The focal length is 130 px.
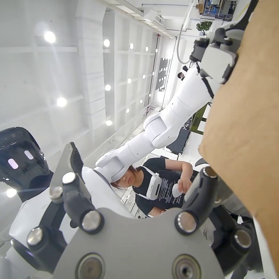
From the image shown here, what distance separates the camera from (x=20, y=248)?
29.4cm

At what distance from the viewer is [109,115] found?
5.30m

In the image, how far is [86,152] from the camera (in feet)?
16.10

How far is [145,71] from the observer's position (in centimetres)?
637.4

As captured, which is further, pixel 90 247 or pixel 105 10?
pixel 105 10

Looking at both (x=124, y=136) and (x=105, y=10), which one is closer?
(x=105, y=10)

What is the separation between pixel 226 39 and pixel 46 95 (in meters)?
4.37

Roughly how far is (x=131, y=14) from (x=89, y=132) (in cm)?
462.3

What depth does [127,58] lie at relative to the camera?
505.1cm

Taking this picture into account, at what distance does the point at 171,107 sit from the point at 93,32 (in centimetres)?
479.2

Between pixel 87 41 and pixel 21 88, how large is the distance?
220.5 cm

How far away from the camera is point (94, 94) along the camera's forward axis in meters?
4.35

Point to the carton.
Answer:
(271, 131)

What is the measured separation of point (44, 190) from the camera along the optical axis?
0.38 meters

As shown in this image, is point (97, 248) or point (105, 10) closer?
point (97, 248)

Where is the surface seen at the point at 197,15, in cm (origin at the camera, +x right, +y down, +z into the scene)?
(215.4, -459.4, 414.8)

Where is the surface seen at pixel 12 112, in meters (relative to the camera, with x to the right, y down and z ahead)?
(-2.993, -0.630, 2.860)

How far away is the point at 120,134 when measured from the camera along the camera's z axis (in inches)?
244.05
